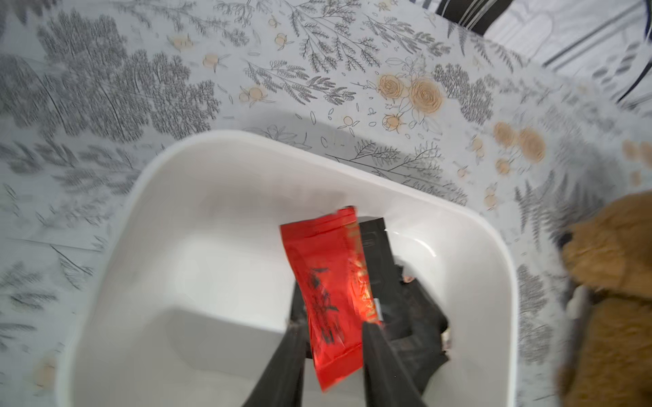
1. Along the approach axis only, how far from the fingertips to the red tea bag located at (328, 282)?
5.6 cm
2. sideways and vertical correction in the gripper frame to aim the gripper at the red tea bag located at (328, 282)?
left: 0.1 cm, down: 2.7 cm
